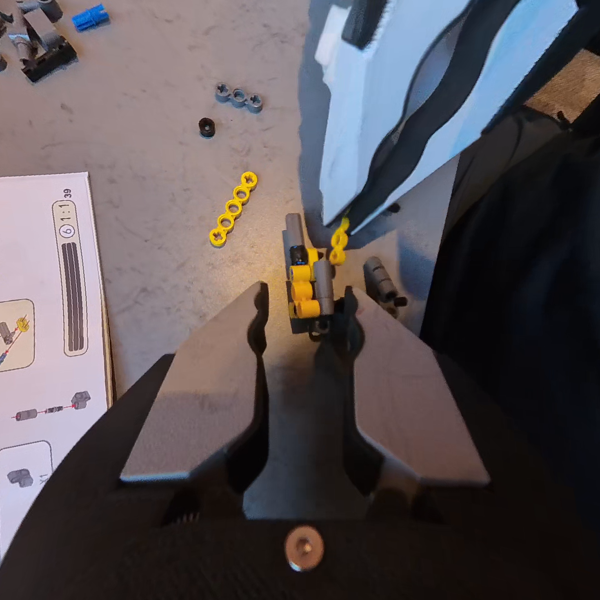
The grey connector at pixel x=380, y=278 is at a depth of 0.160 metres.
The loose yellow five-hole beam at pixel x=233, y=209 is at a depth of 0.164 metres.
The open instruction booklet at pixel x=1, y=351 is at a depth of 0.135 metres.
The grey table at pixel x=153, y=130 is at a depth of 0.163 metres.
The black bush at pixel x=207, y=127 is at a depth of 0.168 metres.
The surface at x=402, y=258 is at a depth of 0.173 metres.
